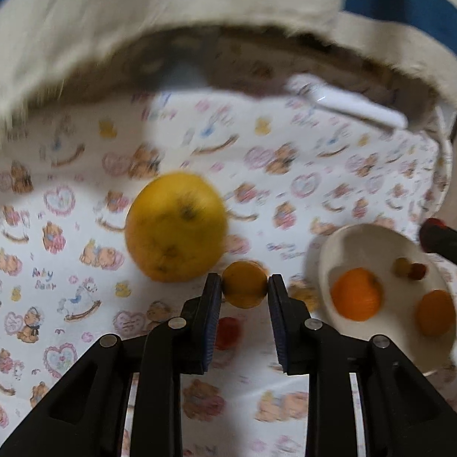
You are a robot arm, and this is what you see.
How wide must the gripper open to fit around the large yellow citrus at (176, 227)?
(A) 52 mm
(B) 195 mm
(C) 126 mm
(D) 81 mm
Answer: (D)
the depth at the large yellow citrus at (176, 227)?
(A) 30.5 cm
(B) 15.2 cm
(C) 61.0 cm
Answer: (B)
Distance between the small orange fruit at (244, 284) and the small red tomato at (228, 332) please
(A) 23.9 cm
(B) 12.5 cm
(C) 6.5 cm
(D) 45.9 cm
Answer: (C)
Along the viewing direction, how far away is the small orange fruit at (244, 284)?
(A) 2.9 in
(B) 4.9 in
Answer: (B)
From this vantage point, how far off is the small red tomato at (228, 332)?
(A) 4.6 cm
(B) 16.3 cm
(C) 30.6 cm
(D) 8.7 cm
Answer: (B)
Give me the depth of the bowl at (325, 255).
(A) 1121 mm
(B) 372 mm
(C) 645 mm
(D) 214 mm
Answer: (D)
